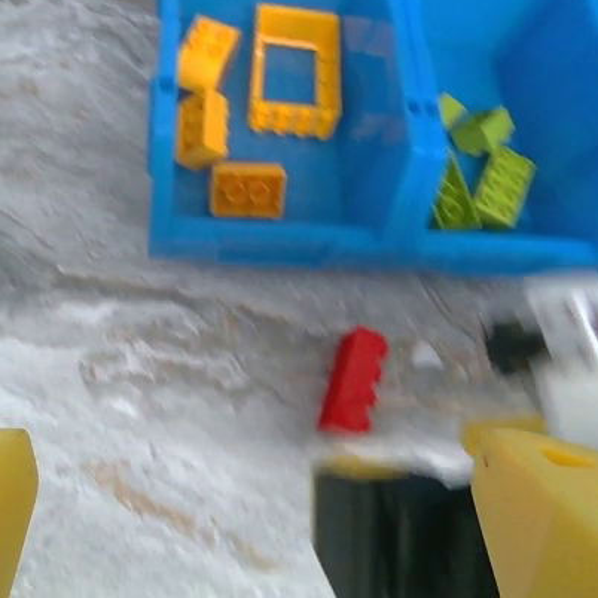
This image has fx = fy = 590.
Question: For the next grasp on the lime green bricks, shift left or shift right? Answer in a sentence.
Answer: For the lime green bricks, it's right.

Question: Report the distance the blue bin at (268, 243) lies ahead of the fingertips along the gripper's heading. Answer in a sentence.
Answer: That'd be 24.6 cm.

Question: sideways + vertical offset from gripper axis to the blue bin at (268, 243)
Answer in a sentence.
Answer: The gripper should go 1.0 cm to the right and 7.9 cm down.

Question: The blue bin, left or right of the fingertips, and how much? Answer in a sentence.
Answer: That's 1.0 cm to the right.

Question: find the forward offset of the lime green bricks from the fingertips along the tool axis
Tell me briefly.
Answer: Roughly 34.2 cm.

